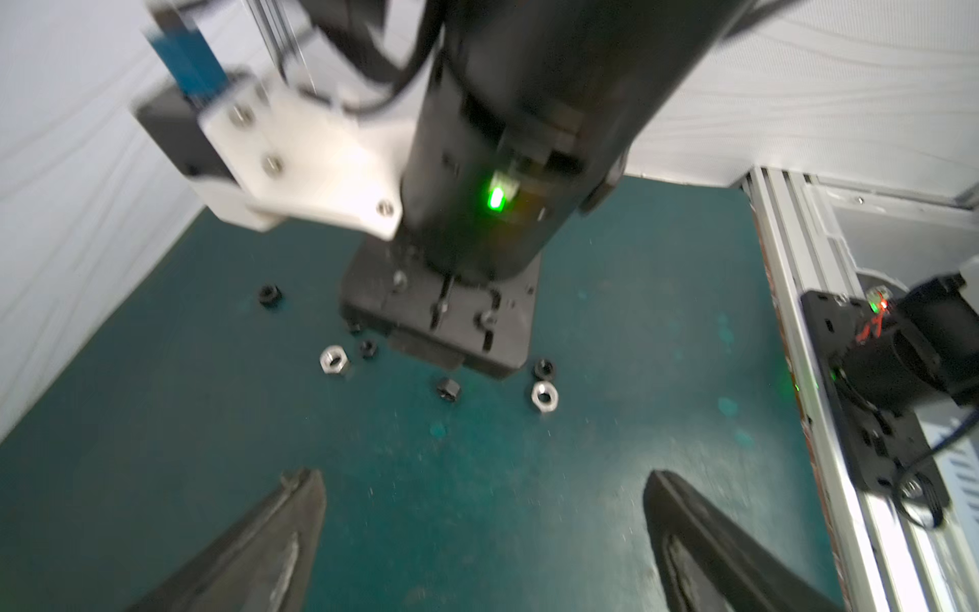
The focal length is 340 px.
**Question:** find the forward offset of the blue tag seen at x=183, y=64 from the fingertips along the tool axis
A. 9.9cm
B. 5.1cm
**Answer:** B.

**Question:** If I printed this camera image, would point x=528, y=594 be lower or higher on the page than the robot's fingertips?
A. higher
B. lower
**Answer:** B.

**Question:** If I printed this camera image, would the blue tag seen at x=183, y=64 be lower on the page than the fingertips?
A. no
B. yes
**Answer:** A.

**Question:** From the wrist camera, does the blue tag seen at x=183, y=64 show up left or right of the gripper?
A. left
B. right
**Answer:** A.

